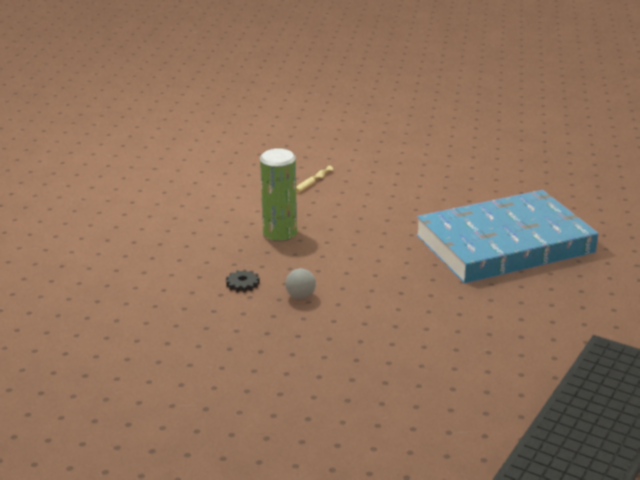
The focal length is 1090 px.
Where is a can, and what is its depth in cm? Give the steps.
Position in the image: (278, 194)
Edges: (277, 149), (280, 241)
Apparent size = √((280 - 277)² + (241 - 149)²) = 92 px
True size ≈ 14.0 cm
Distance = focal length · true size / apparent size = 1090 · 14.0 / 92 = 165.9 cm
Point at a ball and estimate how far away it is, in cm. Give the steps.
Position in the image: (300, 284)
Edges: (285, 284), (315, 284)
Apparent size = 315 - 285 = 30 px
True size ≈ 4.1 cm
Distance = focal length · true size / apparent size = 1090 · 4.1 / 30 = 149.0 cm
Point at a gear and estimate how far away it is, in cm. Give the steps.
Position in the image: (242, 281)
Edges: (226, 281), (259, 281)
Apparent size = 259 - 226 = 33 px
True size ≈ 4.7 cm
Distance = focal length · true size / apparent size = 1090 · 4.7 / 33 = 155.2 cm
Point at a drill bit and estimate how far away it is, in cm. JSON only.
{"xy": [312, 180], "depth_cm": 181.2}
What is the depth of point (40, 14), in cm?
260.8
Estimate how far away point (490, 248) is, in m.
1.570
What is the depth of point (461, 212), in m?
1.664
